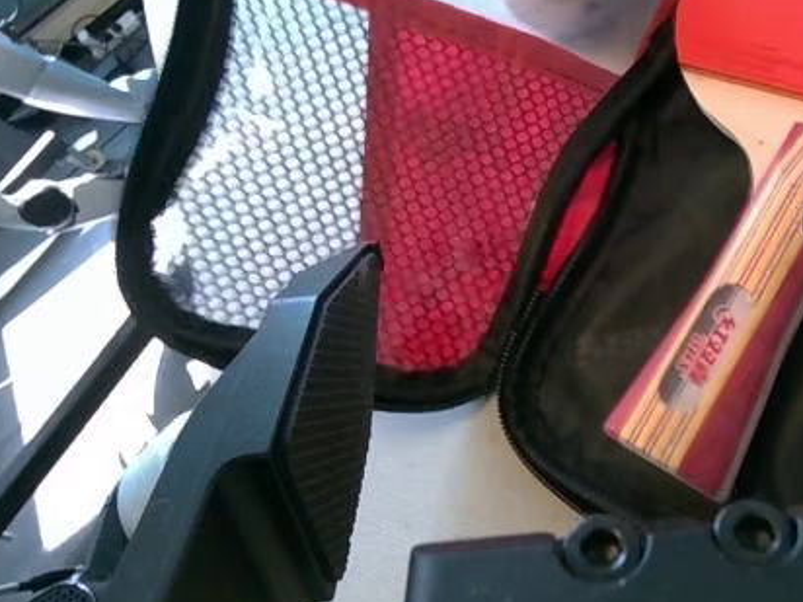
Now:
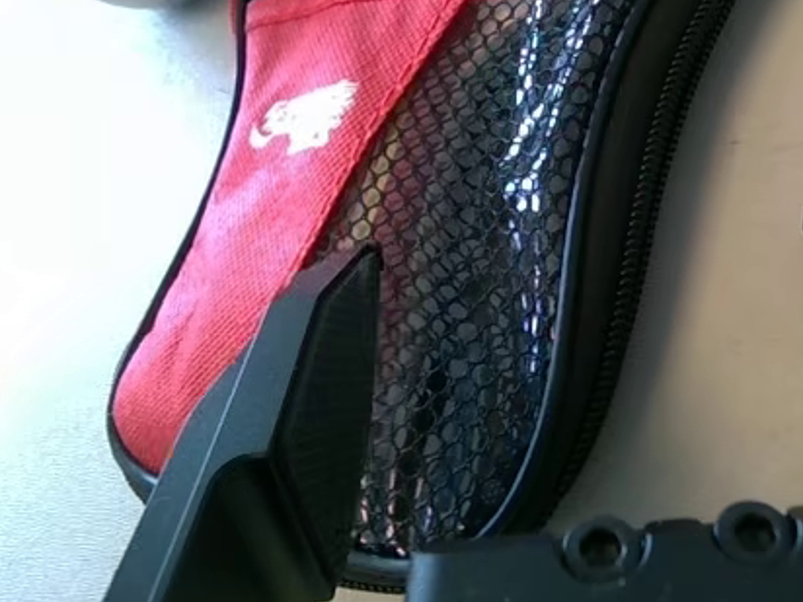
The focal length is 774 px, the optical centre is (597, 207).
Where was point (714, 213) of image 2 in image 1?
out of view
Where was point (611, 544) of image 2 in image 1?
on the gripper
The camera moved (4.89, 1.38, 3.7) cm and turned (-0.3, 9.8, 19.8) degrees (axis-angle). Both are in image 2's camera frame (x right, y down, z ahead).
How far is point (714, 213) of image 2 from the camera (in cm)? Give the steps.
Same point in image 1: out of view, so can't triangulate
Depth ≈ 14.4 cm
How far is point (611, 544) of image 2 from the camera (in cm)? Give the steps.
Same point in image 1: it moves with the camera, so can't triangulate
Depth ≈ 6.7 cm
